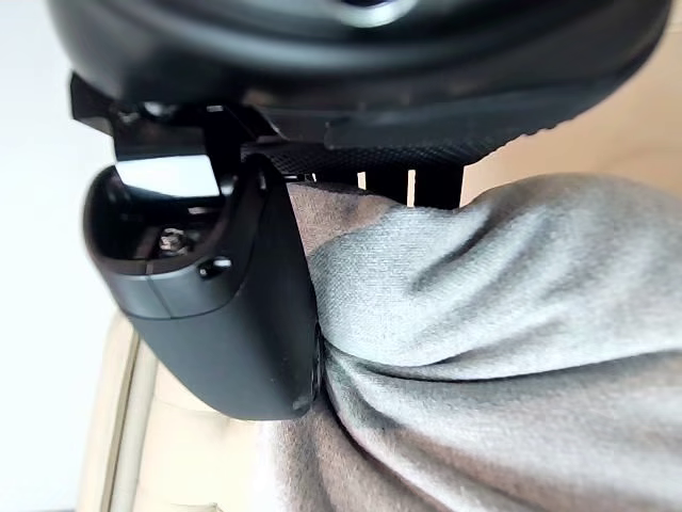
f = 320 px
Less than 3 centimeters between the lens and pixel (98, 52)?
no
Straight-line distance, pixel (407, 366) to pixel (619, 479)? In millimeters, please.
70 millimeters
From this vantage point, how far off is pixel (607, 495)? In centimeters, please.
9.2 centimeters
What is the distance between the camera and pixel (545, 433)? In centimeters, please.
9.3 centimeters
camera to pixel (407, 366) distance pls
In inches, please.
3.7 inches
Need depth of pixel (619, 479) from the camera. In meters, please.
0.091 meters
